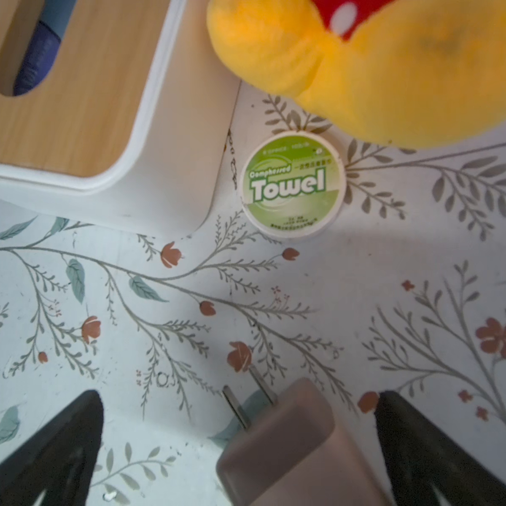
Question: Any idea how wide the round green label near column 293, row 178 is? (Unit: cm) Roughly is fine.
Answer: 4 cm

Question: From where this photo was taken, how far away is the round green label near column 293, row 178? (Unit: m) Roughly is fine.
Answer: 0.12 m

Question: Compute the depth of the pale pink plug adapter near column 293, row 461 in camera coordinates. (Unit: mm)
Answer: 87 mm

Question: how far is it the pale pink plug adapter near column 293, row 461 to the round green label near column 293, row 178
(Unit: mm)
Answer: 96 mm

